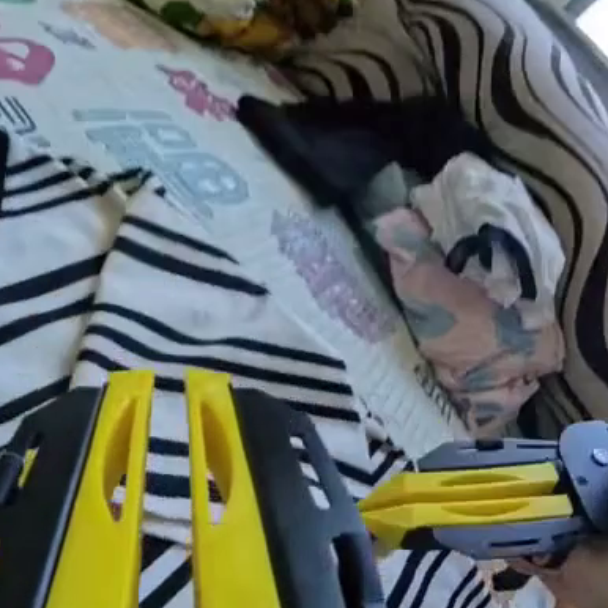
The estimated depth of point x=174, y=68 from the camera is 52.9 cm.
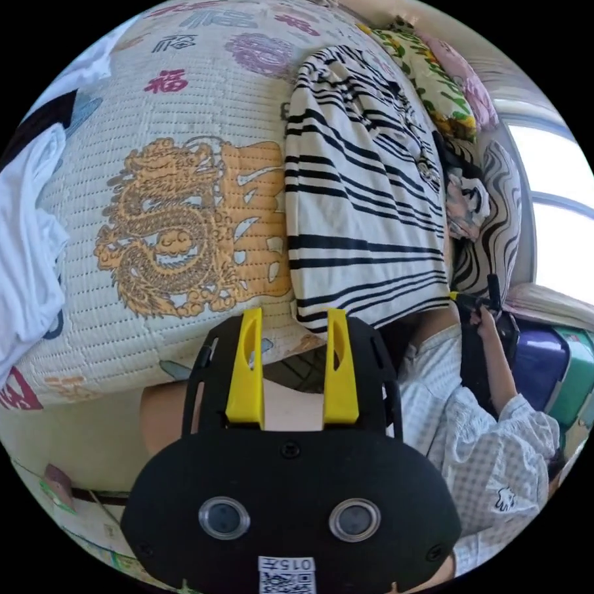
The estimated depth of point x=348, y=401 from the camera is 6.3 cm.
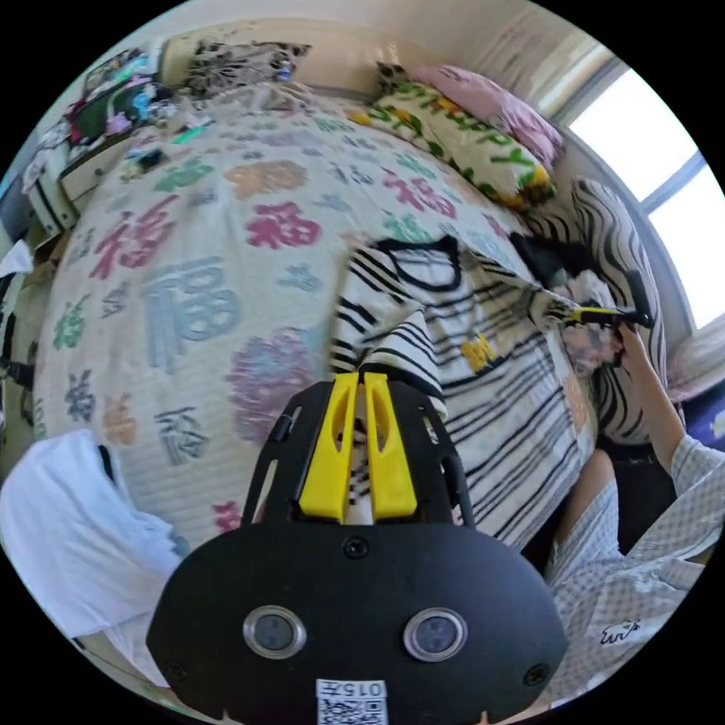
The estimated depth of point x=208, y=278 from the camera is 27.3 cm.
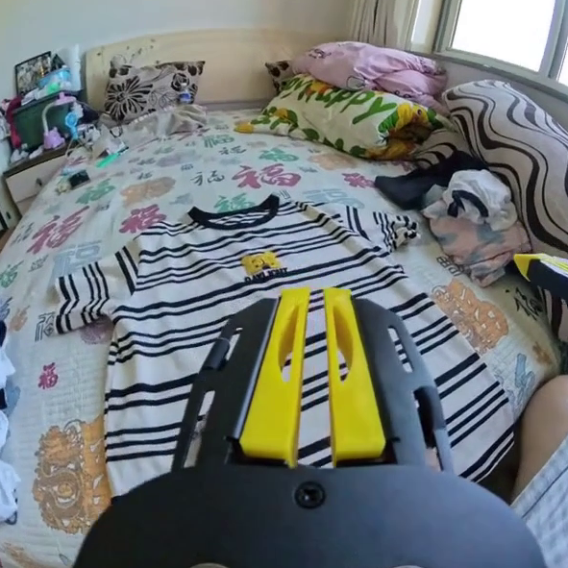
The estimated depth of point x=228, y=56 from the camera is 144.1 cm.
